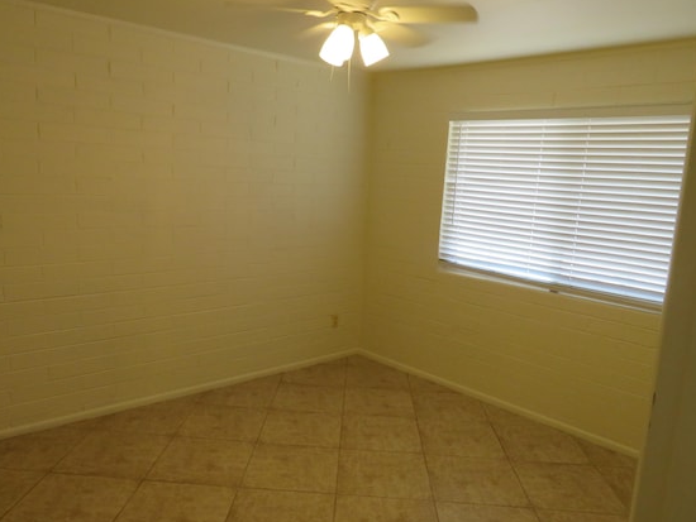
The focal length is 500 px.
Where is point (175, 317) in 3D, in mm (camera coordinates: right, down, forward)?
(-1191, 393, 3440)

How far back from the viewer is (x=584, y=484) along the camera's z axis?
2739mm

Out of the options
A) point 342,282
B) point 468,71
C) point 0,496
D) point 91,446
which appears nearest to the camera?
point 0,496

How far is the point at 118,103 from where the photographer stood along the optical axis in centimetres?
300

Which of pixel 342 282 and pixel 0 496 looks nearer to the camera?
pixel 0 496

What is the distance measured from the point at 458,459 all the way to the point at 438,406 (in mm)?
689

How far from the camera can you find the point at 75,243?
2.96m

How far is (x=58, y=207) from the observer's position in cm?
287

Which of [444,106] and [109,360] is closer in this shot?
[109,360]

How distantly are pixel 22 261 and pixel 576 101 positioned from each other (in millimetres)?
3372

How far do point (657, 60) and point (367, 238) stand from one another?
2.38 meters

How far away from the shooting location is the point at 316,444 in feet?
9.88

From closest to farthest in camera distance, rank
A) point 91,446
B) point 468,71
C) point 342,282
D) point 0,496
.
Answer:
point 0,496, point 91,446, point 468,71, point 342,282

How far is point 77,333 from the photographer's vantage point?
3036mm

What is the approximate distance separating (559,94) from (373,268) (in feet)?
6.46

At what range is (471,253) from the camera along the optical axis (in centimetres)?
378

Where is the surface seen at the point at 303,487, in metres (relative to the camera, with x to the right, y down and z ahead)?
(-0.23, 1.18, 2.58)

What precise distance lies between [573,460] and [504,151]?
2.03 metres

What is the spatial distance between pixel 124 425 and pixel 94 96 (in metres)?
1.99

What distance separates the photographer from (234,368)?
3802mm

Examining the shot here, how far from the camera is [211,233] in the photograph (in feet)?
11.5

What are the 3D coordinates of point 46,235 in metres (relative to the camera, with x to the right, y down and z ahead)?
(-1.73, -0.14, 2.85)

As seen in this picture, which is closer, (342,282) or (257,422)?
(257,422)
